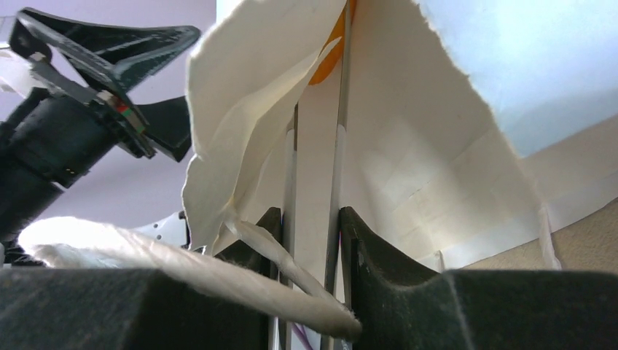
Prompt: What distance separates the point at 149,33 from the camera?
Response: 24.2 cm

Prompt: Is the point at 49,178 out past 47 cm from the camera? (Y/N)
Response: N

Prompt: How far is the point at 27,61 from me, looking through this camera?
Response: 24.9 cm

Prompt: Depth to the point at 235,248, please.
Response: 9.4 cm

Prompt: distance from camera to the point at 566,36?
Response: 11.9 cm

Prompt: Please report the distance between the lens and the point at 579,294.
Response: 3.3 cm

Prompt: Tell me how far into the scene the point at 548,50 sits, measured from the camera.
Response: 12.5 cm

